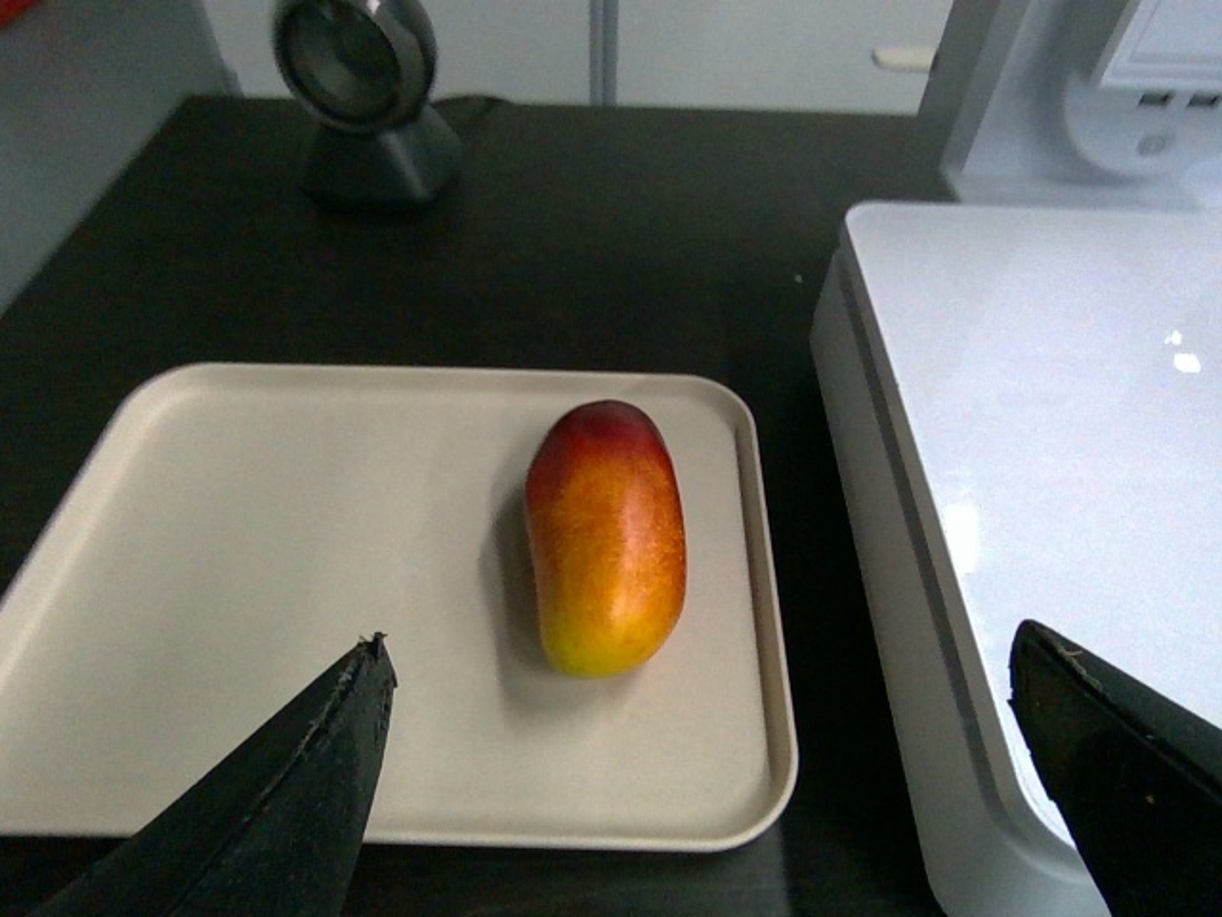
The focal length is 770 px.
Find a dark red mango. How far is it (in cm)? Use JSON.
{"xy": [604, 537], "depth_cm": 26.8}
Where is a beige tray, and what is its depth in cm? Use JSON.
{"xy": [285, 556], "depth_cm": 32.2}
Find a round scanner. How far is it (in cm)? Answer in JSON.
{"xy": [369, 88], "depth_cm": 45.0}
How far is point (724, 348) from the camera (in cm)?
41.5
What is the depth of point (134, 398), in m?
0.36
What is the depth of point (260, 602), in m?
0.31
